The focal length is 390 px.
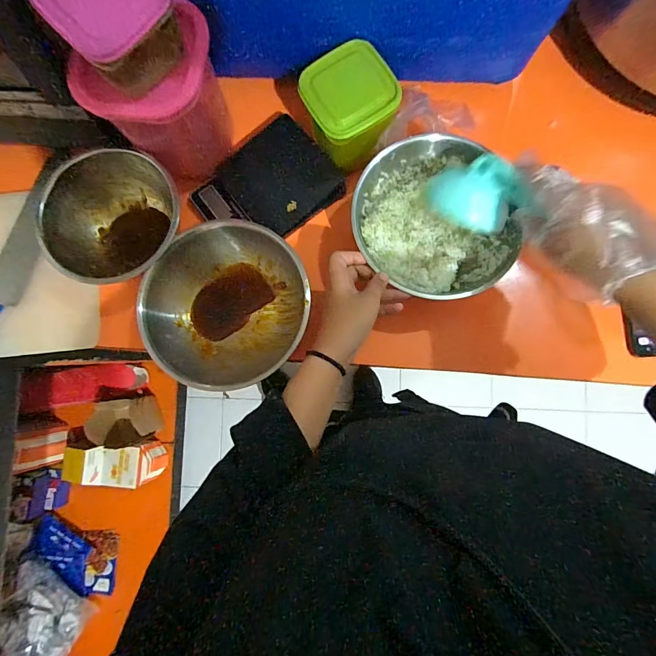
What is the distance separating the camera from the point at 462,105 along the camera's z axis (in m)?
0.536

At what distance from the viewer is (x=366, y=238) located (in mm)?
457

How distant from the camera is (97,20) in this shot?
1.090 feet

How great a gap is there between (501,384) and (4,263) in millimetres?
1318

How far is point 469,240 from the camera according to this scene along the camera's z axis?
49.5 centimetres

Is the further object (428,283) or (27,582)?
(27,582)

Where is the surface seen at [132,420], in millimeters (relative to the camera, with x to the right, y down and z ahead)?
(-530, 251, 1044)

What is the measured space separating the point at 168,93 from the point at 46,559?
1321mm

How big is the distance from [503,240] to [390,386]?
0.902 metres

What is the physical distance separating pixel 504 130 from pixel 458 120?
6.5 centimetres

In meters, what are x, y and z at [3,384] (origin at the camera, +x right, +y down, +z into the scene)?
(-0.486, 0.084, 0.577)

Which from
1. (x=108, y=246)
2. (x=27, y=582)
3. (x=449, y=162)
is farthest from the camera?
(x=27, y=582)

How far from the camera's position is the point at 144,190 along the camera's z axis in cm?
53.0

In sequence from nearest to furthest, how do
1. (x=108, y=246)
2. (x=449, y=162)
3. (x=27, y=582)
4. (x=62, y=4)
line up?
(x=62, y=4) → (x=449, y=162) → (x=108, y=246) → (x=27, y=582)

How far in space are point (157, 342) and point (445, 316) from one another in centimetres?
36.1

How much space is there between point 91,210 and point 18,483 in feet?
3.164

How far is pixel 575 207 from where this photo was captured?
326 mm

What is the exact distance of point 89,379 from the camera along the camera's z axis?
1.126m

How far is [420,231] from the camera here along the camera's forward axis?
49.0cm

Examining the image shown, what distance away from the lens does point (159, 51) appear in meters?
0.367

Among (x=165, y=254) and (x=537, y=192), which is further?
(x=165, y=254)

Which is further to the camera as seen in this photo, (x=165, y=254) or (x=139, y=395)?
(x=139, y=395)

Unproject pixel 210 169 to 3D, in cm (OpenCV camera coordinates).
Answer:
(-16.0, -21.7, 52.6)
